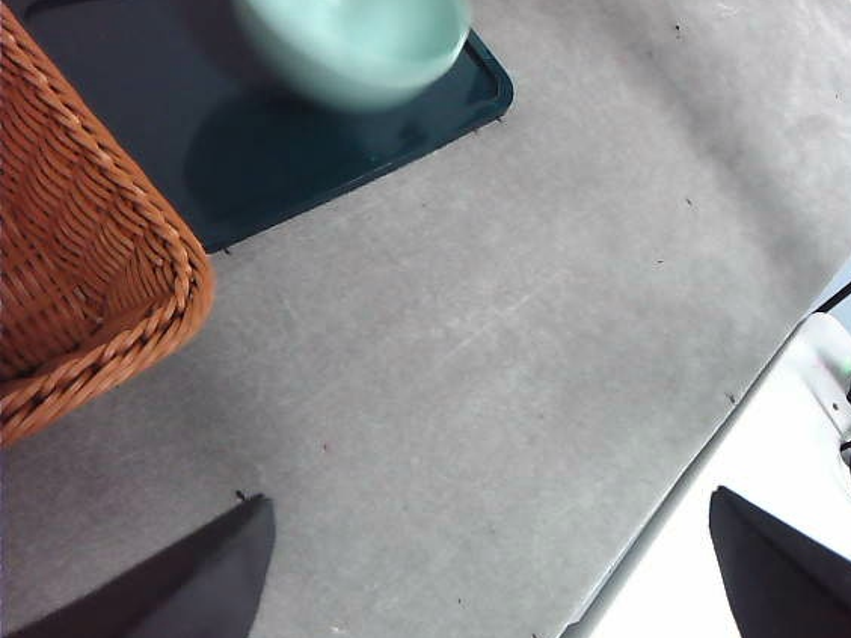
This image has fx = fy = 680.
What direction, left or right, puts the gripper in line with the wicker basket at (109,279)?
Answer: Easy: left.
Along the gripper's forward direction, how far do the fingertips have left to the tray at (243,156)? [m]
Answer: Roughly 0.271 m ahead of the tips.
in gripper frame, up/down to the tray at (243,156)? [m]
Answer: Shift 0.037 m up to line up.
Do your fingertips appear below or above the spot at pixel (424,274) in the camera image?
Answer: In the camera image, the fingertips are below the spot at pixel (424,274).
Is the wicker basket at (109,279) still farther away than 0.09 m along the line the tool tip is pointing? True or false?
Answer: true
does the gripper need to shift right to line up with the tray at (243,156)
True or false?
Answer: false
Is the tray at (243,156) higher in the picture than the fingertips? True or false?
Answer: True.
